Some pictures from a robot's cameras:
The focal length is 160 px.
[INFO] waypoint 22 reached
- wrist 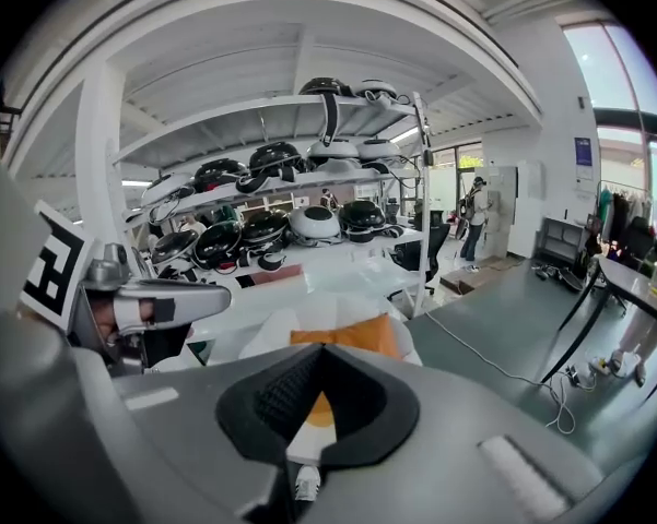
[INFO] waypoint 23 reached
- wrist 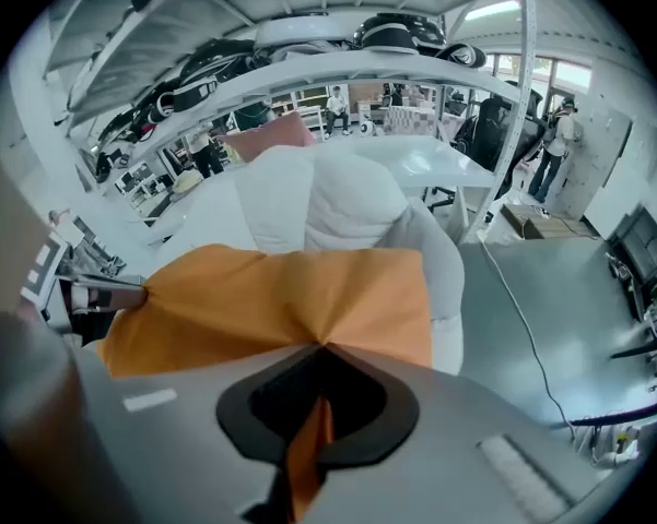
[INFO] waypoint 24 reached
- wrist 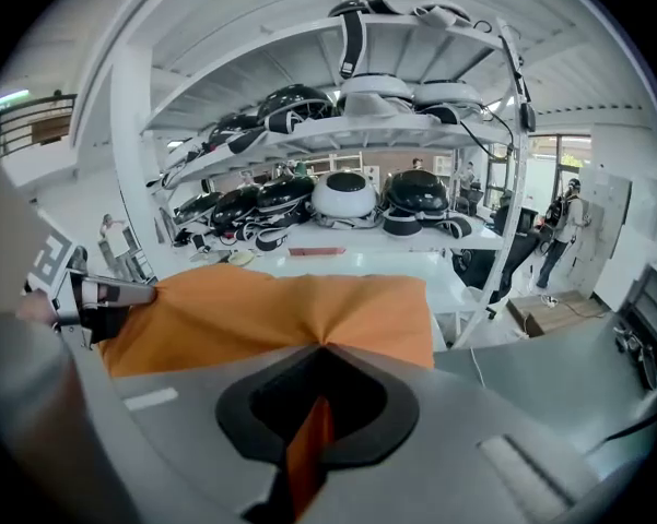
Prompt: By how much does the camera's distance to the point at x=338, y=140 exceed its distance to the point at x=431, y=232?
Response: 18.1 cm

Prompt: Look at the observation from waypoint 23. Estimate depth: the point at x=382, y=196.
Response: 35.0 cm

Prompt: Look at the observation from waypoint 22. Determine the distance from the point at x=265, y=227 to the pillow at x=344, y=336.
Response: 75.6 cm

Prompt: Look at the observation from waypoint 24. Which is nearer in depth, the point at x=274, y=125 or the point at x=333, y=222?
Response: the point at x=274, y=125

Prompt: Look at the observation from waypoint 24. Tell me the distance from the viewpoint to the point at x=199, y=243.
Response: 75.2 cm

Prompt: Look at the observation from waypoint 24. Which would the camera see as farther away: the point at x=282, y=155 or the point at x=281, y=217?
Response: the point at x=282, y=155

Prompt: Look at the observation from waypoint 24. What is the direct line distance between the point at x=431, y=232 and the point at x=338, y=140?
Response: 66.7 cm

